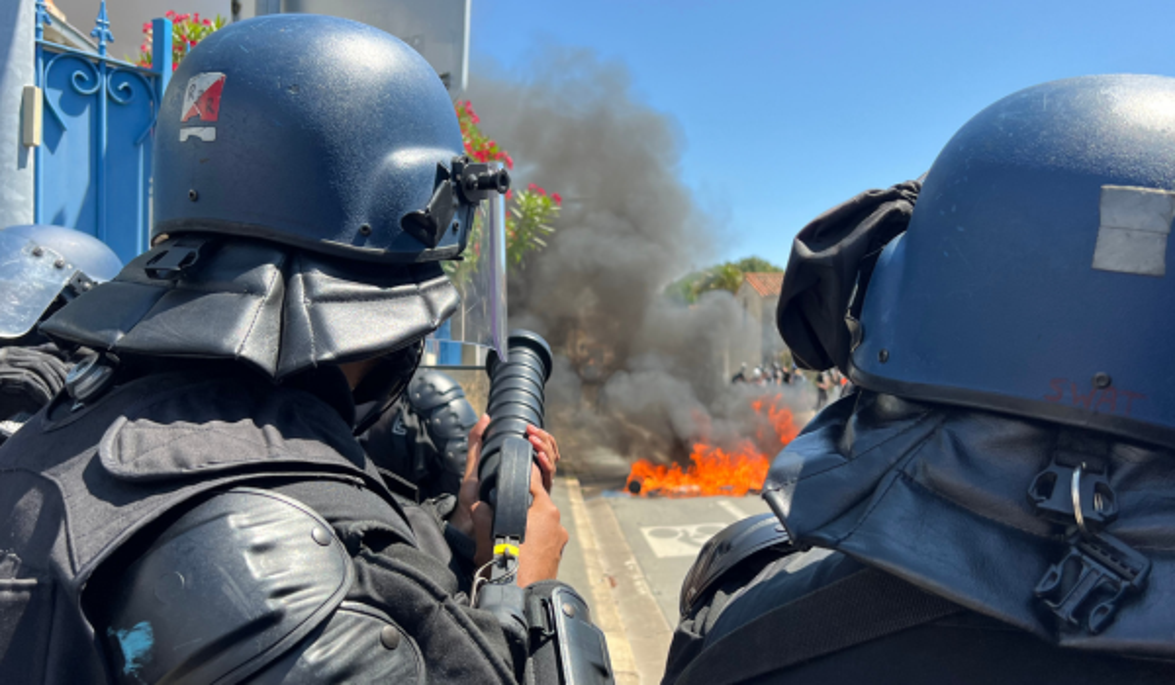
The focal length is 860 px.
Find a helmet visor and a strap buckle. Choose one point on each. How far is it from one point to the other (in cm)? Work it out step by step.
Helmet visor: pixel (476, 294), depth ≈ 87.9 cm
Strap buckle: pixel (1093, 580), depth ≈ 45.8 cm
Gap in the image plane ≈ 42.0 cm
Depth gap = 87.9 − 45.8 = 42.1 cm
Total distance = √(gap in the image plane² + depth gap²) = √(42.0² + 42.1²) = 59.5 cm
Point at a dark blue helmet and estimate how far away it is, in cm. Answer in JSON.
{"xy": [316, 143], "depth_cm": 64.3}
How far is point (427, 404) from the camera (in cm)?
119.7
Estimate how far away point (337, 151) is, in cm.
65.1
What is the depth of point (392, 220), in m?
0.678
